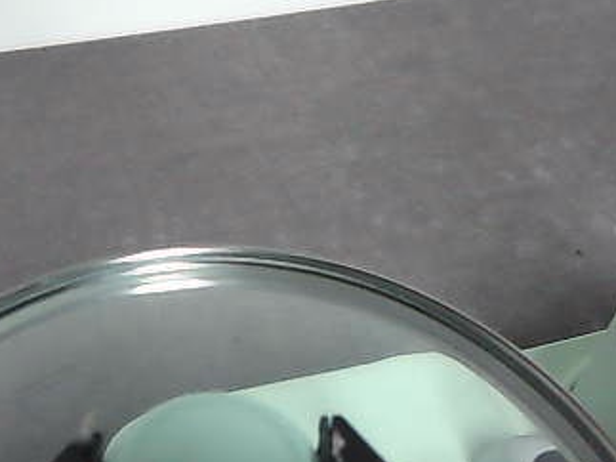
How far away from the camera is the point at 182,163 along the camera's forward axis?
1.842ft

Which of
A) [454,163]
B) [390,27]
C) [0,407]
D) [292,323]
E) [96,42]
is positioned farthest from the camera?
[390,27]

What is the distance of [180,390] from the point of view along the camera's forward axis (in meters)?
0.179

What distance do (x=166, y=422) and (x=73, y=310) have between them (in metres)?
0.075

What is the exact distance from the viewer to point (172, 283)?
18.8cm

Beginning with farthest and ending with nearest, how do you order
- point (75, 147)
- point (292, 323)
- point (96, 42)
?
1. point (96, 42)
2. point (75, 147)
3. point (292, 323)

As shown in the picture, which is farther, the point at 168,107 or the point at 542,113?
the point at 542,113

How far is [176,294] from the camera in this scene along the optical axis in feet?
0.616

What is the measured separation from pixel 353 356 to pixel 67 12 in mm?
506

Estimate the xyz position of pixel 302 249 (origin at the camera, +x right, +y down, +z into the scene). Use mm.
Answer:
(-4, 11, 523)

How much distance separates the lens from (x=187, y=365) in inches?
7.15

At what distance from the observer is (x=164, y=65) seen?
0.633 m

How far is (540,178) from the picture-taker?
1.962ft

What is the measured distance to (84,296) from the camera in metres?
0.182

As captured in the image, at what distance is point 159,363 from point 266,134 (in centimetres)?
42.3

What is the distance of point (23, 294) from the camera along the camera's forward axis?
179 millimetres

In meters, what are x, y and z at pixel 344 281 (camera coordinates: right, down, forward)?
(0.008, 0.011, 0.192)

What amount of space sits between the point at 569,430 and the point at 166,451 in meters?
0.089

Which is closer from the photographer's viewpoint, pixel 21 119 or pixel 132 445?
pixel 132 445

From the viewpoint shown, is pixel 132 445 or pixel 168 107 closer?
pixel 132 445

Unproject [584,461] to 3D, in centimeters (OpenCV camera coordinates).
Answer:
(5.0, 4.2, 16.5)

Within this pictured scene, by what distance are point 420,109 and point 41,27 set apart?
281 millimetres

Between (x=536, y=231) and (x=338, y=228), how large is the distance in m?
0.125
